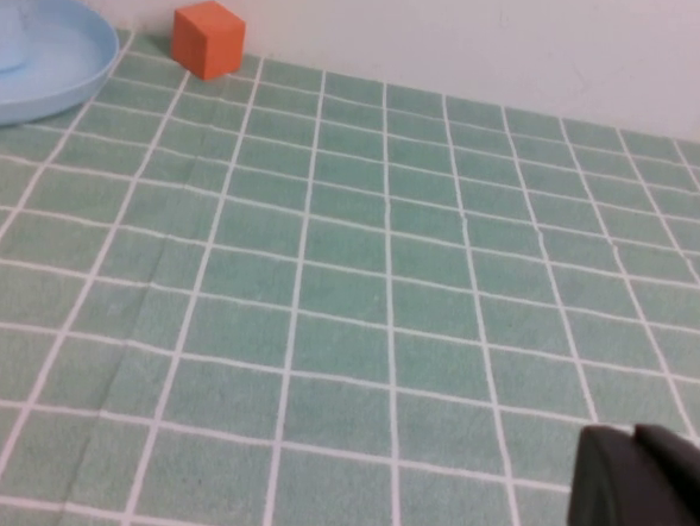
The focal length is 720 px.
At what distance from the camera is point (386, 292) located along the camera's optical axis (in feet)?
1.278

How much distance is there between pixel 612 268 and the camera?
46.0 cm

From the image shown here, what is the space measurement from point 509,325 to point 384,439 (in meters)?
0.117

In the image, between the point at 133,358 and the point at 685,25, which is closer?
the point at 133,358

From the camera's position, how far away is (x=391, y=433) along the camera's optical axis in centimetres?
31.3

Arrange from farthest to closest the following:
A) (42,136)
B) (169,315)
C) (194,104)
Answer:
1. (194,104)
2. (42,136)
3. (169,315)

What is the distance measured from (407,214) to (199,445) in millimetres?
221

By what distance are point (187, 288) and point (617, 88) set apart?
0.428 m

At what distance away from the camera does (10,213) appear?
1.207 ft

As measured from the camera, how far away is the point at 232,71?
554 mm

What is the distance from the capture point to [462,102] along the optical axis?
1.992 ft

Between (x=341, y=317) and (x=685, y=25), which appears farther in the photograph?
(x=685, y=25)

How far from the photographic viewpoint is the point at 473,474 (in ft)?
1.007

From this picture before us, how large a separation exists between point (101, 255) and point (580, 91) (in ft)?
1.407

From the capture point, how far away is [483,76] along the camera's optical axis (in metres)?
0.601

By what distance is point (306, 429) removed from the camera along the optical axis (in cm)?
30.4

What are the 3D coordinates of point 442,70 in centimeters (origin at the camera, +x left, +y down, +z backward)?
(-7.6, -15.8, -59.7)

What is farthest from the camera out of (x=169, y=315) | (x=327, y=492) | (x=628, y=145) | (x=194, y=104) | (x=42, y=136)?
(x=628, y=145)

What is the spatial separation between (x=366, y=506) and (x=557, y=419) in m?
0.114

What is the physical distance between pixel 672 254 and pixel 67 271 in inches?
15.00

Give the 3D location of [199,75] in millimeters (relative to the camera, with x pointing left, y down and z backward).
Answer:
(112, -139, -535)

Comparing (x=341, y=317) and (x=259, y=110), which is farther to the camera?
(x=259, y=110)

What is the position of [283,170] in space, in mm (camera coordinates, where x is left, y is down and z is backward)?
(43, -59, -462)
